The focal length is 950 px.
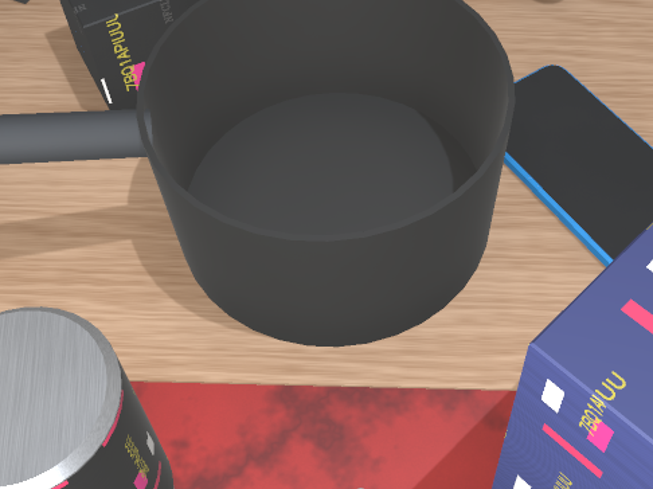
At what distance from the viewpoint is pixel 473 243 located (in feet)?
1.46

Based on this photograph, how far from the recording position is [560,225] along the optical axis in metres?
0.49

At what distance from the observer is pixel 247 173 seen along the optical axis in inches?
20.37

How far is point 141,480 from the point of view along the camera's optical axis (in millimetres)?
374

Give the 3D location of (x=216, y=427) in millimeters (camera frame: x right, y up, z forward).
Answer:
(-50, -84, 443)

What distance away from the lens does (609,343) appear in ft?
0.86

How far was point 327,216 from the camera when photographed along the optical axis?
1.637 feet

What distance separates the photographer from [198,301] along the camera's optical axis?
1.573ft

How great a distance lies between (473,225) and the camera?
0.43 m

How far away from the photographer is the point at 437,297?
0.45m
